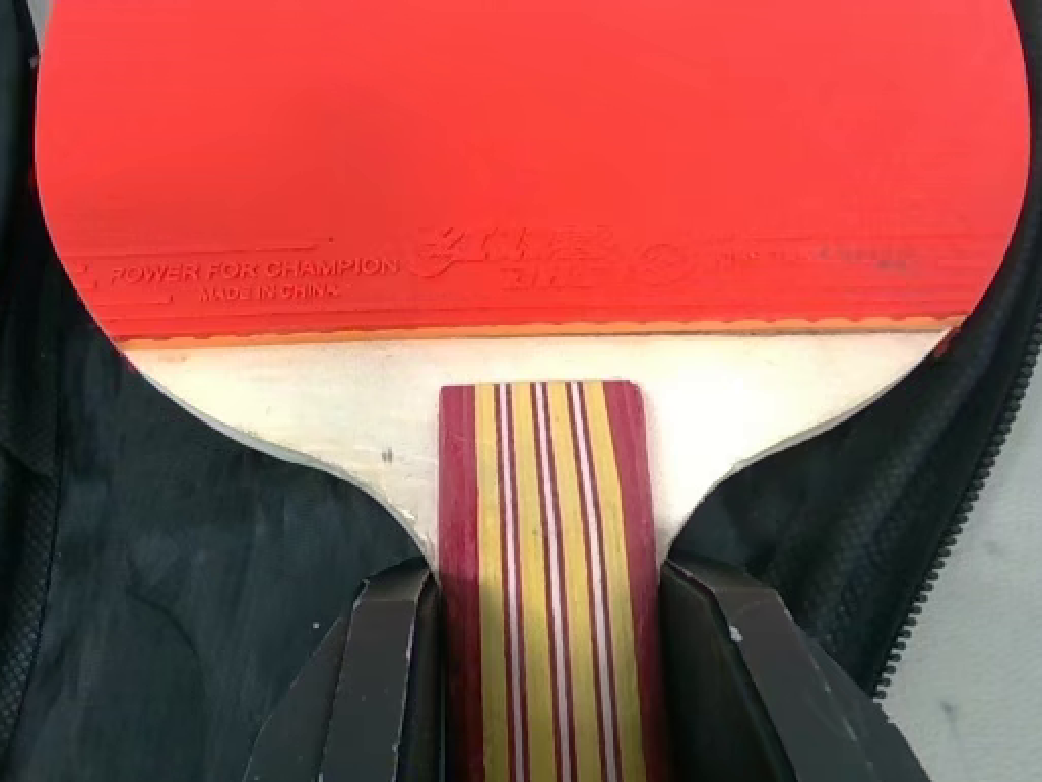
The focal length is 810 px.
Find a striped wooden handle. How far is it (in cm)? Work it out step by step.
Location: (543, 612)
Edge pixels: (450, 682), (657, 666)
Span in the image = √((657 - 450)² + (682 - 666)²) = 208 px
True span ≈ 2.2 cm
Distance = focal length · true span / span in the image = 810 · 2.2 / 208 = 8.6 cm
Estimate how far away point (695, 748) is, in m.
0.076
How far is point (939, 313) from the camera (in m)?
0.105
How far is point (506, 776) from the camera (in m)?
0.081
